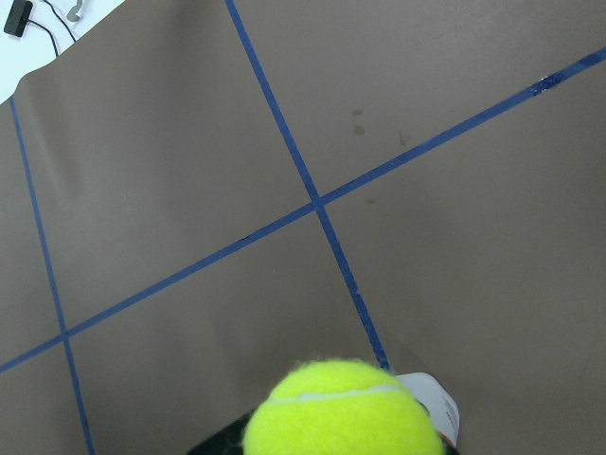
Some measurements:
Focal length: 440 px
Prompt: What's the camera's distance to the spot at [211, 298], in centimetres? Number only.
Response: 51

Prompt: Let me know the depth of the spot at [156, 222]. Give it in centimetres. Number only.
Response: 55

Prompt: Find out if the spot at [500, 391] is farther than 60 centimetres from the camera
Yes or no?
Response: no

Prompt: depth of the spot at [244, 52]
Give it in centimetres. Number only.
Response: 53

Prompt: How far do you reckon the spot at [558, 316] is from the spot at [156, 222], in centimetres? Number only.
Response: 45

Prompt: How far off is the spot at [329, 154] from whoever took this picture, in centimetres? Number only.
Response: 47

